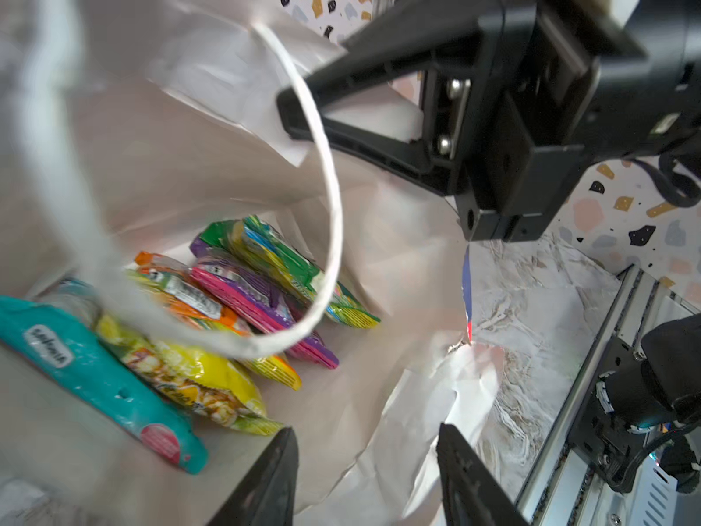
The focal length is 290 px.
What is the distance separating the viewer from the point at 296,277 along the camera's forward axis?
23.4cm

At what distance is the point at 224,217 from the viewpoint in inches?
9.78

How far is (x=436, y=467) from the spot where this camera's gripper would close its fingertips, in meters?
0.077

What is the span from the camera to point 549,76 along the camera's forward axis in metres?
0.084

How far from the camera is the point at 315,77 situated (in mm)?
108

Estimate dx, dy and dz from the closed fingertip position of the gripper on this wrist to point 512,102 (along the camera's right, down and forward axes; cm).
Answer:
(4.6, -10.2, 0.0)

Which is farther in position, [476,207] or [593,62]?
[476,207]

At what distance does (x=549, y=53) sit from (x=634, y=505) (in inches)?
17.58

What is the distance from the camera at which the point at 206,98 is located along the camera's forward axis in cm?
11.4

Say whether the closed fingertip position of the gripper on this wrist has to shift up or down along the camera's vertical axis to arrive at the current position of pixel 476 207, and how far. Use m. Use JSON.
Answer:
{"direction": "up", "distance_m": 0.074}

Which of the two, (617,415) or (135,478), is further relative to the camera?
(617,415)

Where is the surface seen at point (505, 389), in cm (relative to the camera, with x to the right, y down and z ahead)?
(19.5, 14.8, 34.9)

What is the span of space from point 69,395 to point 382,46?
0.697 ft

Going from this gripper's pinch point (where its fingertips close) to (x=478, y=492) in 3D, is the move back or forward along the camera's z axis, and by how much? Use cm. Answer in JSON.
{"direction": "back", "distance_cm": 3.0}

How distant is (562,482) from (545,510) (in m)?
0.038

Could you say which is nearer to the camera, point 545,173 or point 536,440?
point 545,173

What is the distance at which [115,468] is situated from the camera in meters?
0.158

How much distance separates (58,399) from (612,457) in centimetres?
49.2

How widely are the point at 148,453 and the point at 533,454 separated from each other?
0.365 meters

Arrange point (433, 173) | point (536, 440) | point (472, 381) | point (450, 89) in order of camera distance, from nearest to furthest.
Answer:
point (450, 89), point (433, 173), point (472, 381), point (536, 440)

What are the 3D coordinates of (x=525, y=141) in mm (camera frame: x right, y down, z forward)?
(52, -33, 85)

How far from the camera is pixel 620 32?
73 mm

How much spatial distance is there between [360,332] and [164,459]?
154 mm

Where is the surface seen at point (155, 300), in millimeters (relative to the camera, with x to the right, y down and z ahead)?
(-115, 22, 183)

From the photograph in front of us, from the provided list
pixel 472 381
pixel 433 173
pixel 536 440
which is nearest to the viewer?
pixel 433 173

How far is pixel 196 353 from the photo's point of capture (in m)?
0.191

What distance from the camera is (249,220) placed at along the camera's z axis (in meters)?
0.232
